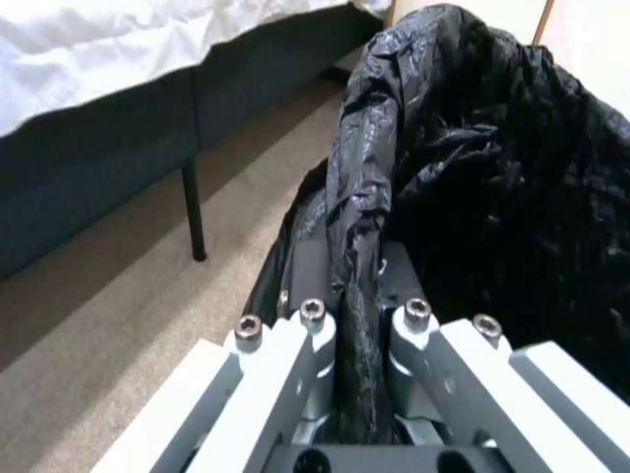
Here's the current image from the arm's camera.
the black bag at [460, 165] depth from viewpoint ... 18cm.
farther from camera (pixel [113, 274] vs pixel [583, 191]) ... Pixel [113, 274].
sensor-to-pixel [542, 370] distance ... 7cm.
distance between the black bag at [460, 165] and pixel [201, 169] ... 82cm.
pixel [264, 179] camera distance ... 89cm.
